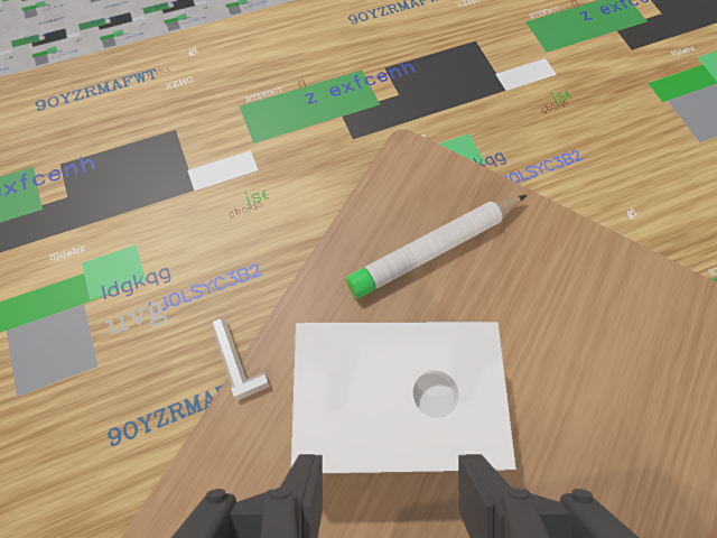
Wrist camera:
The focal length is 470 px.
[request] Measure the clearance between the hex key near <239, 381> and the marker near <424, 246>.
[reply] around 57 millimeters
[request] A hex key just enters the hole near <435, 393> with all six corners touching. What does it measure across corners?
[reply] around 19 millimeters
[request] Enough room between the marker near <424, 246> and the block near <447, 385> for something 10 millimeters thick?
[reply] yep
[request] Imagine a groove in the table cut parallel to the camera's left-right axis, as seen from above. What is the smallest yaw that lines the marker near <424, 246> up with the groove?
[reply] around 30°
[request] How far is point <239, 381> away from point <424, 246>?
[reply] around 112 millimeters
